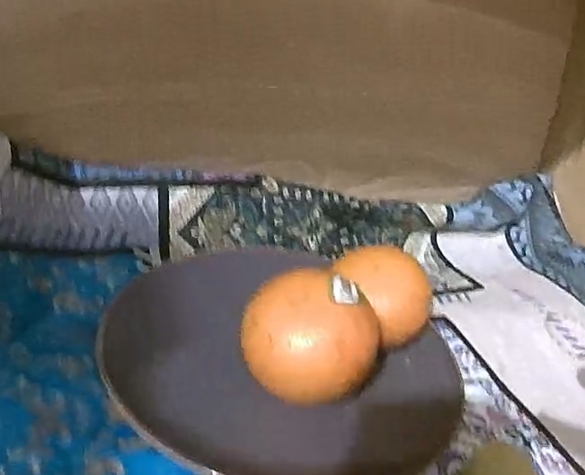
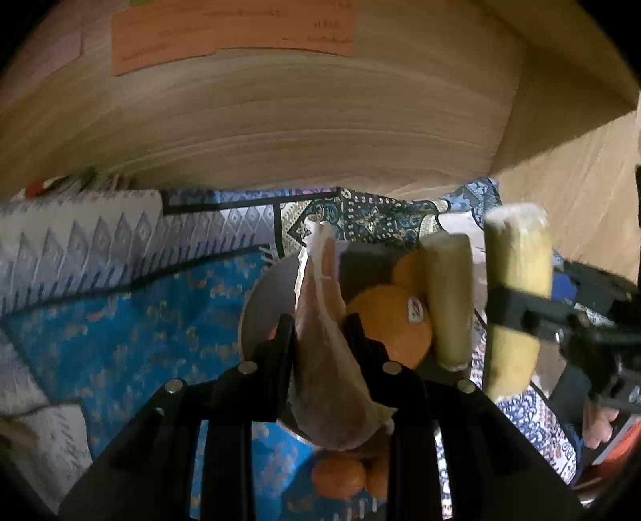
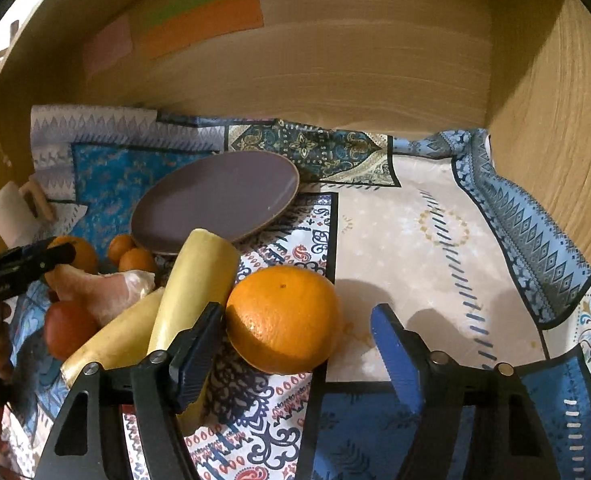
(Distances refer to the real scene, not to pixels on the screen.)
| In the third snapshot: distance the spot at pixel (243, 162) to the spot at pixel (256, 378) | 26.3 centimeters |
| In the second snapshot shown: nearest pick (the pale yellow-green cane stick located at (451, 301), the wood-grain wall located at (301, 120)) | the pale yellow-green cane stick |
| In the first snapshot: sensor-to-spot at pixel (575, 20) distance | 46.5 centimeters |
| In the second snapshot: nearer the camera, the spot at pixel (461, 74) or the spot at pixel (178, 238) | the spot at pixel (178, 238) |
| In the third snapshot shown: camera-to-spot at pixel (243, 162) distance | 31.1 centimeters |
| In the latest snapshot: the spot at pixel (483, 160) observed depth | 25.1 centimeters |
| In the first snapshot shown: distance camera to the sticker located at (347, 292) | 26.1 centimeters |
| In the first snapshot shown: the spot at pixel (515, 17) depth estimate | 44.1 centimeters |
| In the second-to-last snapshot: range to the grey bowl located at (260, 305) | 19.4 centimeters |
